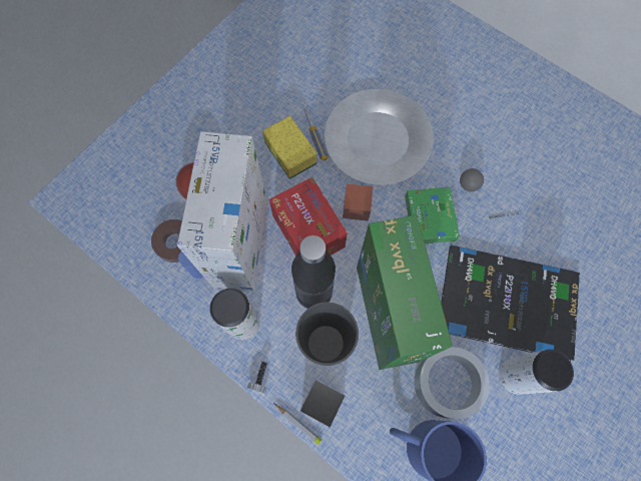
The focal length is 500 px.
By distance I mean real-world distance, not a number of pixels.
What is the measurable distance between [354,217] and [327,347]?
0.218 metres

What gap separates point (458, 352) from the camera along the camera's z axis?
73.4cm

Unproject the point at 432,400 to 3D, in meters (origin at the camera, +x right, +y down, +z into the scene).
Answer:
(0.159, 0.227, 0.713)

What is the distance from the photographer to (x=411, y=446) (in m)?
0.703

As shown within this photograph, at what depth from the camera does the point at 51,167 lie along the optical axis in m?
1.781

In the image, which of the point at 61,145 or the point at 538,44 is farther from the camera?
the point at 61,145

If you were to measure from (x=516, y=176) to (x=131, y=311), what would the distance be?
1253 millimetres

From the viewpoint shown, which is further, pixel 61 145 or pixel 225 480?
pixel 61 145

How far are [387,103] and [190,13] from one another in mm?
1421

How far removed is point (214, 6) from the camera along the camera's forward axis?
6.601 feet

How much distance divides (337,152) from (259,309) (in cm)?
30.0

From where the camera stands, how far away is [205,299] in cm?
80.6

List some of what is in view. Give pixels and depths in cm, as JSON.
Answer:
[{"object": "cup", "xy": [327, 334], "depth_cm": 78.5}, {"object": "can", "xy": [537, 373], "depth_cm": 64.3}, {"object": "pencil", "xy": [299, 425], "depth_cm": 73.8}]

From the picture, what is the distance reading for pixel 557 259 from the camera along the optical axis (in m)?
0.831

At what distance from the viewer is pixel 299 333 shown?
69.6 cm

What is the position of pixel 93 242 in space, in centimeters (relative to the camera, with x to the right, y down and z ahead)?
(-37.7, 0.2, 83.5)

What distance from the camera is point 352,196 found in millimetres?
816

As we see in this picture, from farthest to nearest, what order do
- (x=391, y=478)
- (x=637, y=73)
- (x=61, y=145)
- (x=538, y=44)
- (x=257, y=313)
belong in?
(x=61, y=145) → (x=538, y=44) → (x=637, y=73) → (x=257, y=313) → (x=391, y=478)
